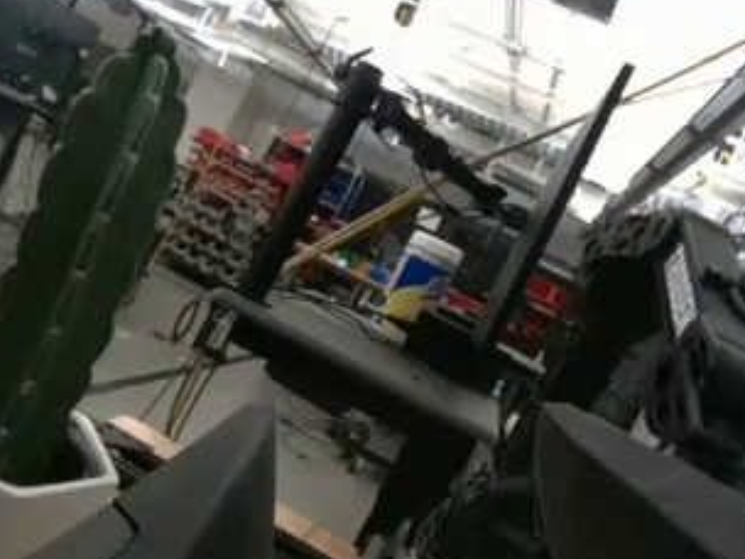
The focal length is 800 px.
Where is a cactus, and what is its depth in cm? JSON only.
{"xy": [45, 337], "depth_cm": 39.7}
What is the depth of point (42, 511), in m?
0.39
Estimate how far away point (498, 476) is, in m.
0.67
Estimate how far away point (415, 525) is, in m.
0.75
